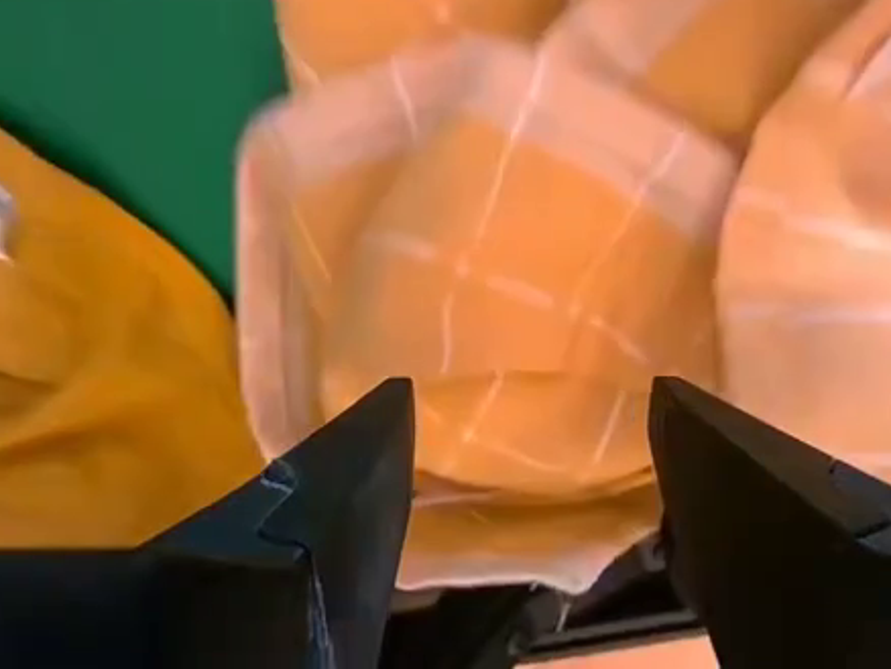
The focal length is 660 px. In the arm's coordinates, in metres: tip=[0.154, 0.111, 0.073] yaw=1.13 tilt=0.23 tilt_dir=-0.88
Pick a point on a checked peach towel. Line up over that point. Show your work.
Checked peach towel: pixel (654, 242)
Spot straight below the gripper: (556, 262)
Error right in the image ≈ 0.023 m
Error up in the image ≈ 0.002 m
Image right, in the arm's axes = (cos(yaw), sin(yaw)) = (cos(1.13), sin(1.13)) = (0.427, 0.904)
Image up, in the arm's axes = (-sin(yaw), cos(yaw)) = (-0.904, 0.427)
Move = error right * image right + error up * image up = 0.023 * (0.427, 0.904) + 0.002 * (-0.904, 0.427) = (0.008, 0.022) m
Goal = tip + move = (0.154, 0.111) + (0.008, 0.022) = (0.162, 0.133) m
Length of the move = sqrt(0.008^2 + 0.022^2) = 0.023 m
Lined up to begin with (within 0.02 m)? 0.023 >= 0.02, so no
